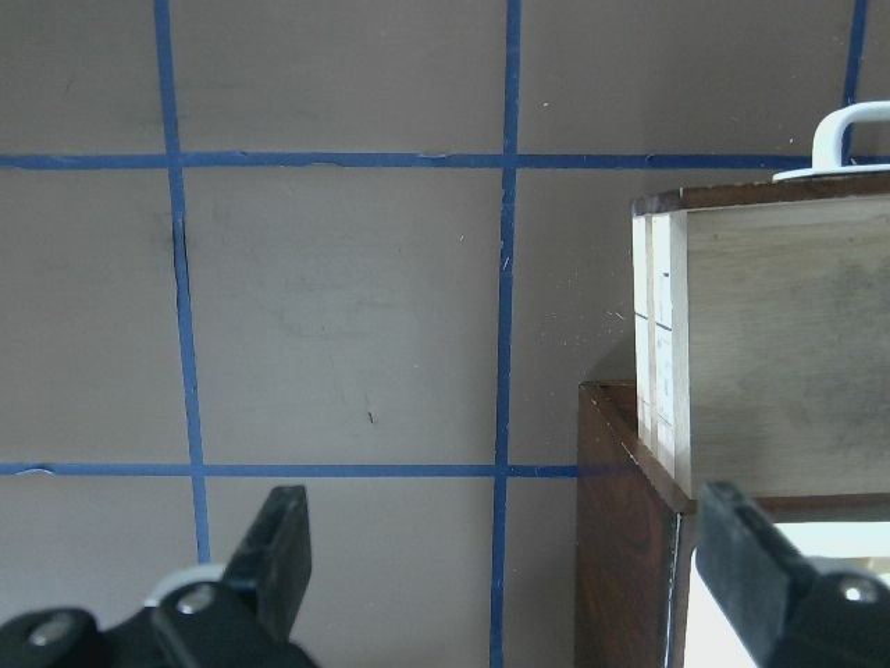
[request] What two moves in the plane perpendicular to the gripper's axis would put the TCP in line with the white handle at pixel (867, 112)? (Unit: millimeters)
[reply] 183mm to the right, then 111mm up
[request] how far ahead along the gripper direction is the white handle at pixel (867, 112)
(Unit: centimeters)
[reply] 18.5cm
